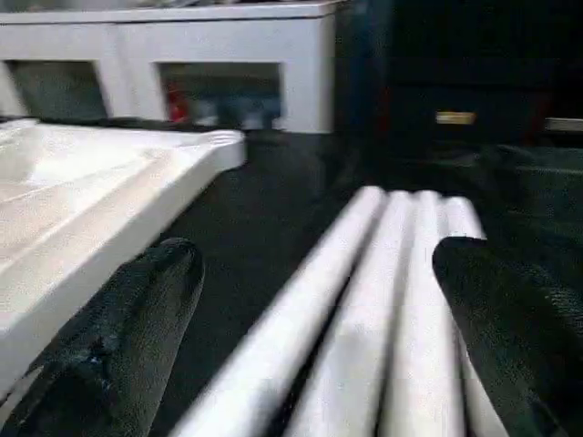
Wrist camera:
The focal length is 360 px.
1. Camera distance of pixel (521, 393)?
Approximately 74 mm.
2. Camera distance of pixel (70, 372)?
Approximately 54 mm.
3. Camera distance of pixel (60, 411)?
Approximately 51 mm.
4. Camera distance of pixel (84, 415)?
Approximately 54 mm.
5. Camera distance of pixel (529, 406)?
Approximately 72 mm.
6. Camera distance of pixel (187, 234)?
Approximately 342 mm.
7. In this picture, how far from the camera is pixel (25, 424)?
49 mm, roughly.
